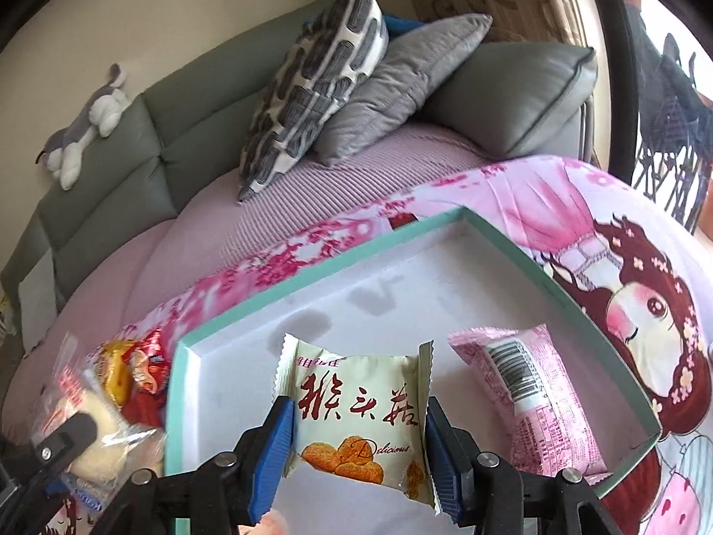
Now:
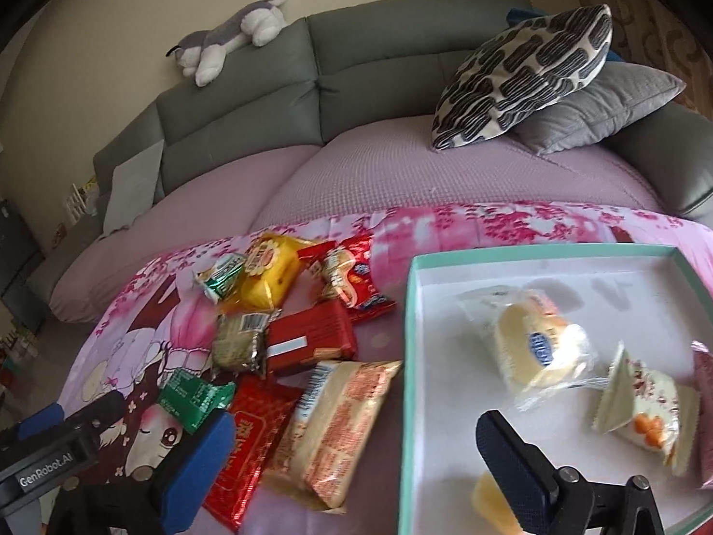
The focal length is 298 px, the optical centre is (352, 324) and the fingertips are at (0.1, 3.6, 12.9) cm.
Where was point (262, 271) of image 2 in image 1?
[105, 380]
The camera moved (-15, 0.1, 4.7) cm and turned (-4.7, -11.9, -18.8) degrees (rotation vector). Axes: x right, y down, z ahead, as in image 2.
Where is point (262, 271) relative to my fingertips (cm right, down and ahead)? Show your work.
Match in image 1: (105, 380)
Lens distortion: too large to triangulate
Estimated depth ≈ 26.0 cm
Right of the camera ≈ -8.2 cm
Down from the camera ≈ -4.8 cm
Offset = (right, down, depth) - fingertips = (-8.2, -4.8, 26.0) - (0.1, 3.6, 12.9) = (-8.3, -8.4, 13.1) cm
Between the fingers? no
